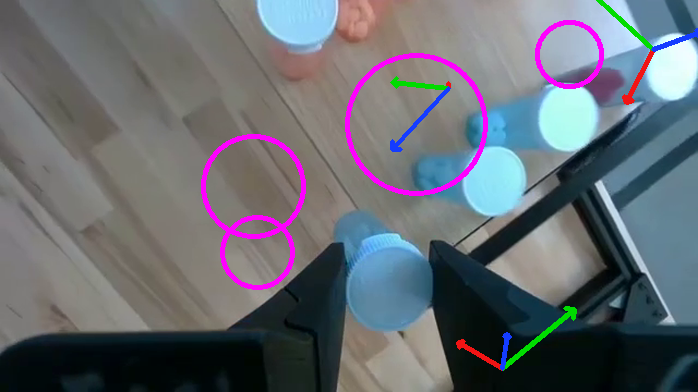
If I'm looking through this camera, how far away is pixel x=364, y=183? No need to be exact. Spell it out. nineteen centimetres
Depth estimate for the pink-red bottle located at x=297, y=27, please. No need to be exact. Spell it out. eleven centimetres
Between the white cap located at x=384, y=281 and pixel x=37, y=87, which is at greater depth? pixel x=37, y=87
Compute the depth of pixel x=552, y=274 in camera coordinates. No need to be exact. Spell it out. thirty-eight centimetres
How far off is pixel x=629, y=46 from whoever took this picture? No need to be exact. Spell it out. twenty-one centimetres
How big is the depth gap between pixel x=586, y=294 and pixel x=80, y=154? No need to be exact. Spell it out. nine centimetres
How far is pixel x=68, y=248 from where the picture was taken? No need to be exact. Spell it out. twenty-nine centimetres
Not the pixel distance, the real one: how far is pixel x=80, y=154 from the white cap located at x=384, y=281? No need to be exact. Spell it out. thirty-one centimetres
